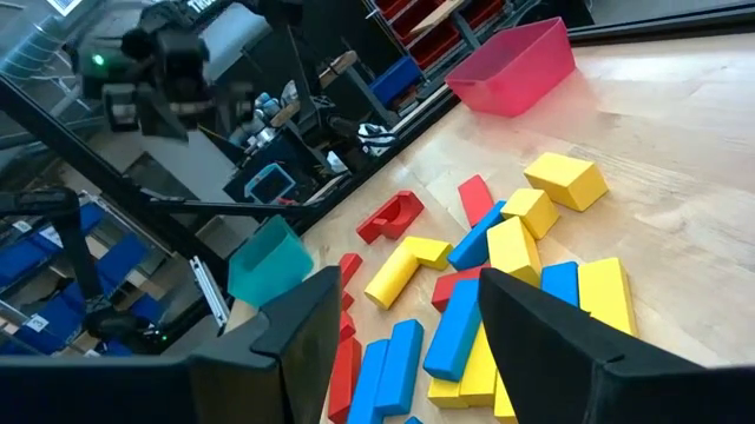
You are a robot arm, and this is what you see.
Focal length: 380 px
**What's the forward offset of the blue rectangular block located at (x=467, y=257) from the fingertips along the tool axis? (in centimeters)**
20.6cm.

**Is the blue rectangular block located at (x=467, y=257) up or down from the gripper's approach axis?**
Down.

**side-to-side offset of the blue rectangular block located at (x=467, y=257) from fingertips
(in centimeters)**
6.7cm right.

